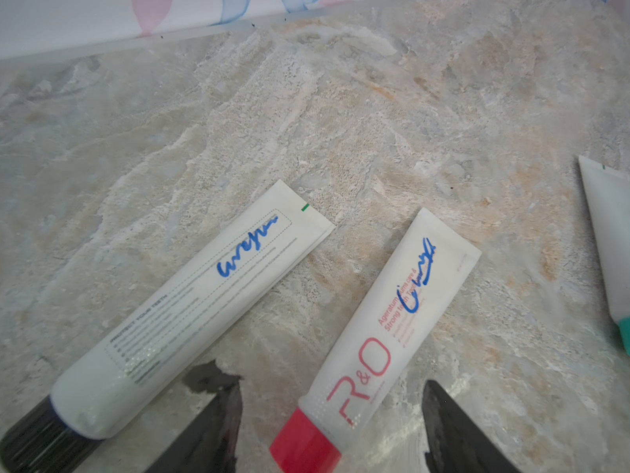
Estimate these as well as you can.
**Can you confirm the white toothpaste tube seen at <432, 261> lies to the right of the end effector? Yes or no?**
Yes

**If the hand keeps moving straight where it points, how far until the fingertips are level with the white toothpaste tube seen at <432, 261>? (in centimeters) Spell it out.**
Eight centimetres

